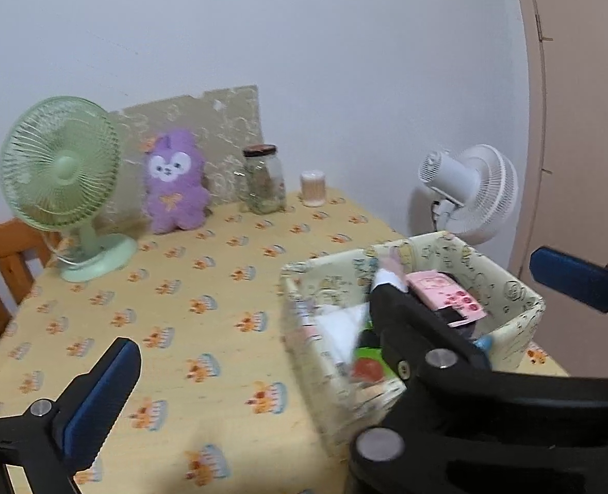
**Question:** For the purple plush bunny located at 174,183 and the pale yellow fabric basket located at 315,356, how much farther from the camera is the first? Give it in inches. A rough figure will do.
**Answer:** ~16 inches

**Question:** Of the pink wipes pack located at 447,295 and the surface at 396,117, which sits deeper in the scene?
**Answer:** the surface at 396,117

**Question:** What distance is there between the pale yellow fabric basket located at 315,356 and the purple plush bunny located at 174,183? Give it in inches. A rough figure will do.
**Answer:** ~21 inches

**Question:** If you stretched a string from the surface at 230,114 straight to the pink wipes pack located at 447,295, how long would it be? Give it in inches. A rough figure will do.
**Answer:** ~25 inches

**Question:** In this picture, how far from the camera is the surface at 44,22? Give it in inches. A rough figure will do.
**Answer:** ~16 inches

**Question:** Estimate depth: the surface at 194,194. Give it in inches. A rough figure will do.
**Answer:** ~25 inches

